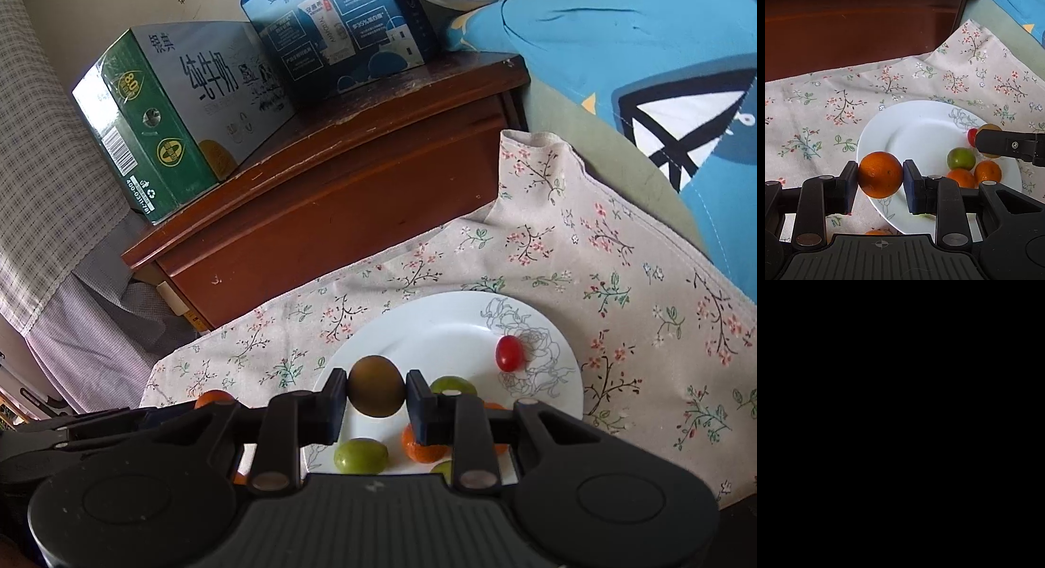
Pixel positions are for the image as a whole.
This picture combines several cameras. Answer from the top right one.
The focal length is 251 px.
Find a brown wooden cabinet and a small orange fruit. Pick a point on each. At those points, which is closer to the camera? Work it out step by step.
Brown wooden cabinet: at (815, 22), depth ~ 30.1 cm
Small orange fruit: at (880, 174), depth ~ 14.3 cm
Depths: 14.3 < 30.1
Closer to the camera: small orange fruit
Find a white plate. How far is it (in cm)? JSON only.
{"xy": [916, 129], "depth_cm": 31.9}
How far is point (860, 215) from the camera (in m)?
0.23
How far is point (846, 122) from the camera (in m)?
0.31
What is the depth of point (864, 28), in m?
0.34
